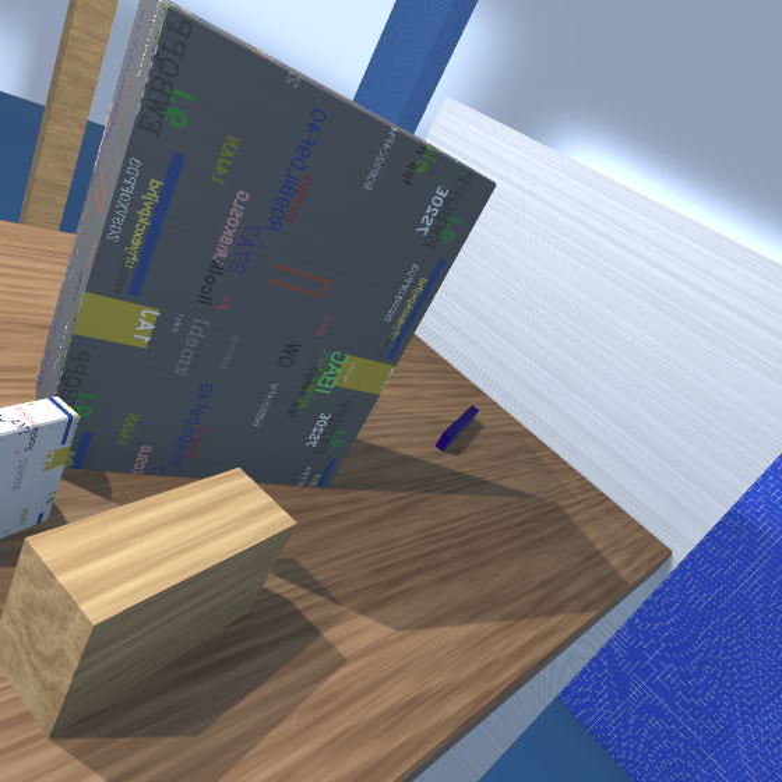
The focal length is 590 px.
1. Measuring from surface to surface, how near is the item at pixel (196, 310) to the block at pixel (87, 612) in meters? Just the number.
0.059
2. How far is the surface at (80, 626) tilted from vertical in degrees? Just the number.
0
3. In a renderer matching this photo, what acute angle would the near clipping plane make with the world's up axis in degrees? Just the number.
23
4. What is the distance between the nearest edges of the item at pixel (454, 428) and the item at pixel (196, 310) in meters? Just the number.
0.141
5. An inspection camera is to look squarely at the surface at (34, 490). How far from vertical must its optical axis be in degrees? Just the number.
90
